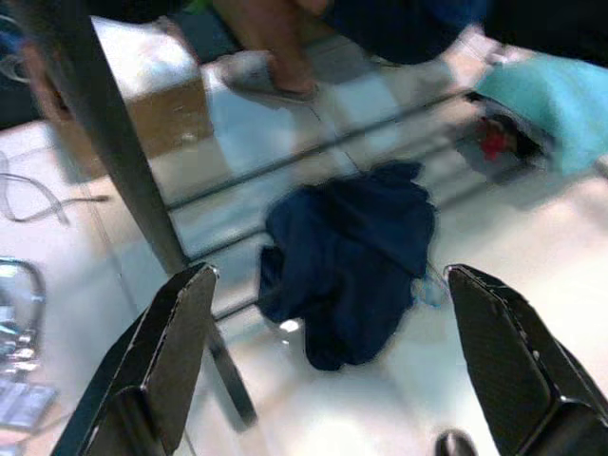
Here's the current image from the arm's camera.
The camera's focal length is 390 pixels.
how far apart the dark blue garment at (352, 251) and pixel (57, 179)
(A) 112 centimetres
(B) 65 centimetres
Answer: B
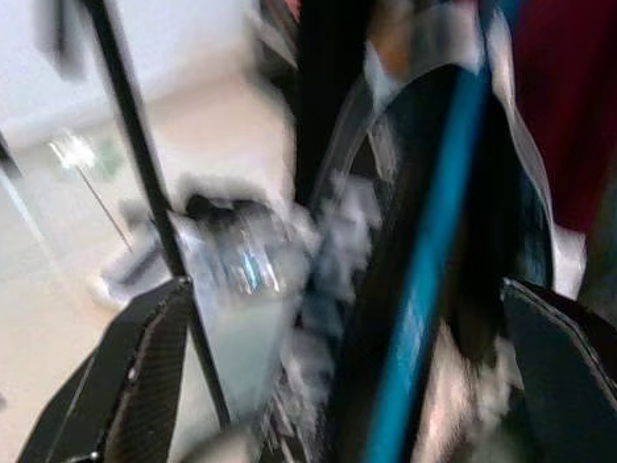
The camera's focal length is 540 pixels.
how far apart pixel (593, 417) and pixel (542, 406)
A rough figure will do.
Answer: 2 centimetres.
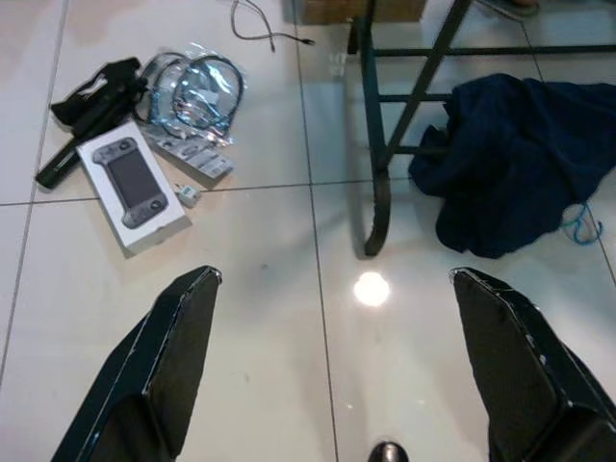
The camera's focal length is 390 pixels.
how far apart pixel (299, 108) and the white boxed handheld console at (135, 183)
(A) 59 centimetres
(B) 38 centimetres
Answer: B
